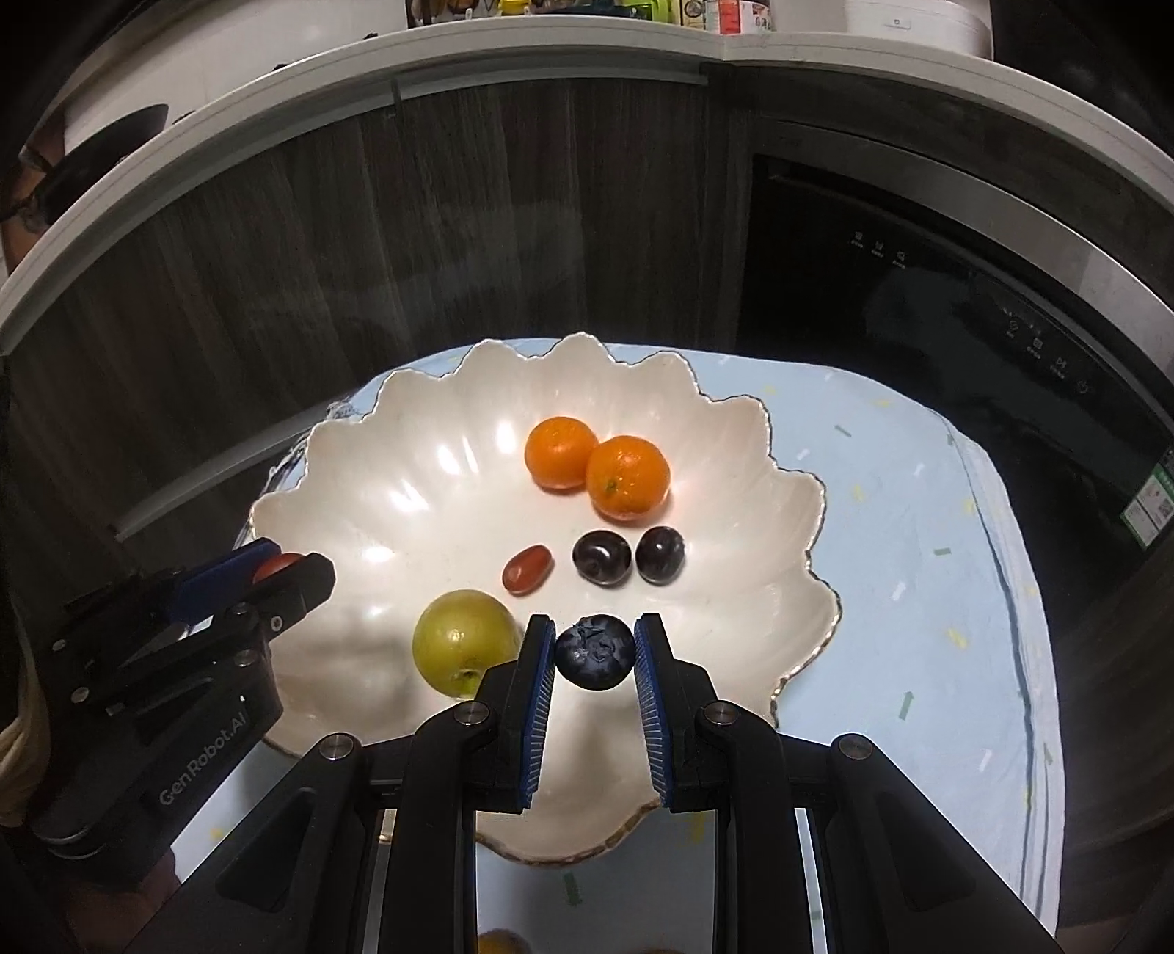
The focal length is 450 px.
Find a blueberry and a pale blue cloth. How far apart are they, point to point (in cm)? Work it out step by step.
Blueberry: pixel (594, 652), depth ≈ 11.1 cm
Pale blue cloth: pixel (902, 529), depth ≈ 24.3 cm
Difference across the image ≈ 20.2 cm
Depth difference = 24.3 − 11.1 = 13.2 cm
Distance = √(difference across the image² + depth difference²) = √(20.2² + 13.2²) = 24.1 cm
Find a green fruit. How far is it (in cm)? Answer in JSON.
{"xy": [464, 643], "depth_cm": 16.8}
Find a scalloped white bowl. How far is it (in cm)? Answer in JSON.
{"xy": [352, 470], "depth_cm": 25.0}
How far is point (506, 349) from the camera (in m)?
0.28
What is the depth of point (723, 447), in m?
0.24
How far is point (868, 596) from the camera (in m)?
0.22
